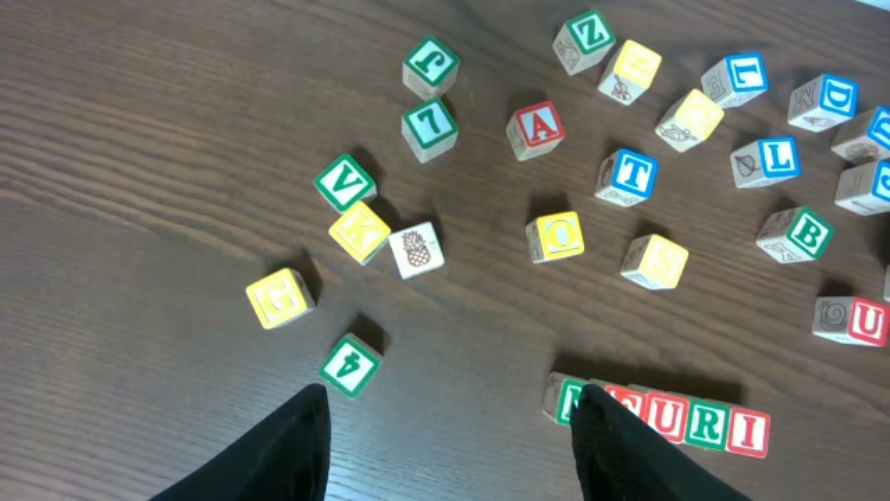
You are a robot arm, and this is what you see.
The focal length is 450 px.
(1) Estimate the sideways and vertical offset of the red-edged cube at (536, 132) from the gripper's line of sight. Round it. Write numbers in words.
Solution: six centimetres to the right and one centimetre up
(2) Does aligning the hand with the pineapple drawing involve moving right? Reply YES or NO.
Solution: NO
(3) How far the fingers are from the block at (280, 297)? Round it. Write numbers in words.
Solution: twenty-two centimetres
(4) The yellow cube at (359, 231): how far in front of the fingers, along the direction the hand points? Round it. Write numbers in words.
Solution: twenty centimetres
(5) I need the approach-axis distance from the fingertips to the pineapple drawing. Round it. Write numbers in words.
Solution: twenty centimetres
